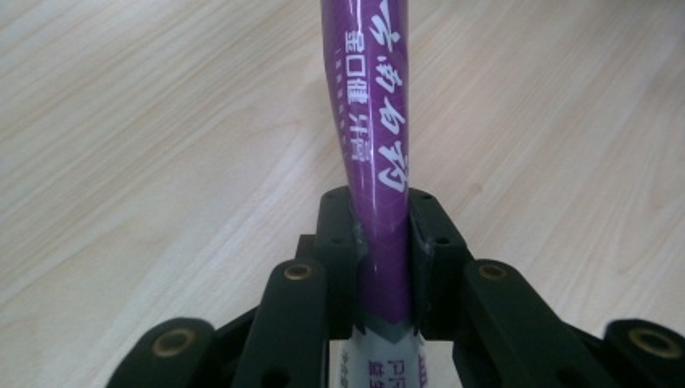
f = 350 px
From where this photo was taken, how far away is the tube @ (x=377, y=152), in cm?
~8.1 cm.
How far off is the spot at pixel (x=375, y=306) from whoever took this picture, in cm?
~8.5 cm.
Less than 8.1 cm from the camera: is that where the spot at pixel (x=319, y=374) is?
Yes.
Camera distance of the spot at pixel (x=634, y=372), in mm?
~52 mm.
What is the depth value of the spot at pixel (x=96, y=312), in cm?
~14.0 cm.
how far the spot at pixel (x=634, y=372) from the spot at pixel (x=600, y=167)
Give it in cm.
~17.1 cm.
